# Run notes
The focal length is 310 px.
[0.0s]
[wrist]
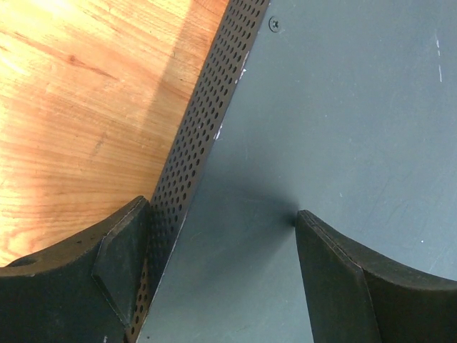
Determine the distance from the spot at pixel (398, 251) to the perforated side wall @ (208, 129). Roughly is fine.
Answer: 0.15 m
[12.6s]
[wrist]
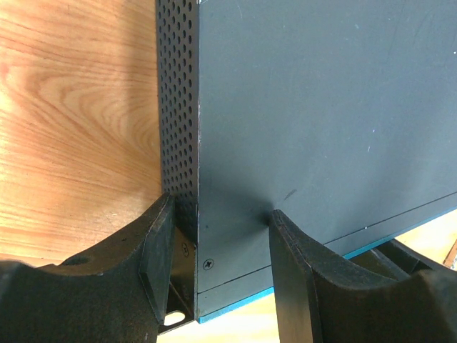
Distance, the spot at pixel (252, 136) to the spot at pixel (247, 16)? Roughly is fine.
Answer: 0.05 m
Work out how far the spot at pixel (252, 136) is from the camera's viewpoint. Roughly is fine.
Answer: 0.13 m
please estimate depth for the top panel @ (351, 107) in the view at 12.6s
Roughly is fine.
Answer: 0.16 m
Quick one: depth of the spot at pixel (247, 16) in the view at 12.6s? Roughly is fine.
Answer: 0.11 m
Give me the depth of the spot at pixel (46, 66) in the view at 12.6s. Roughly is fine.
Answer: 0.12 m
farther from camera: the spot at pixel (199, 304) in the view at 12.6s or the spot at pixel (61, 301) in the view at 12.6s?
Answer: the spot at pixel (199, 304) in the view at 12.6s
